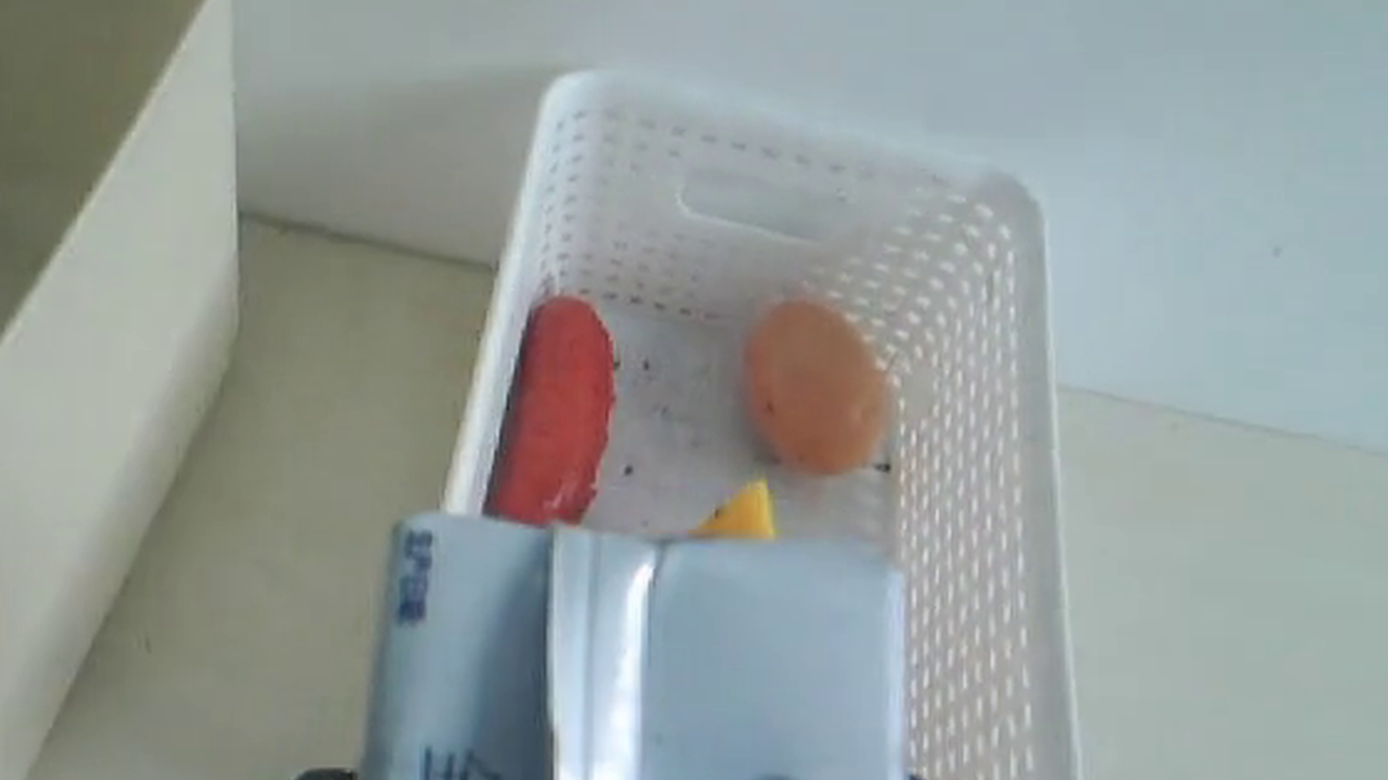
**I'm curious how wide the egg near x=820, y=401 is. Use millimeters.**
roughly 42 millimeters

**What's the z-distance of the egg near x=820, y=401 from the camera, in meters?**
roughly 0.372 meters

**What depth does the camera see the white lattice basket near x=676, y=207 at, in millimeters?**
roughly 374 millimeters

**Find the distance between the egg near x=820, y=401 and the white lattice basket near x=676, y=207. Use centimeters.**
roughly 7.4 centimeters

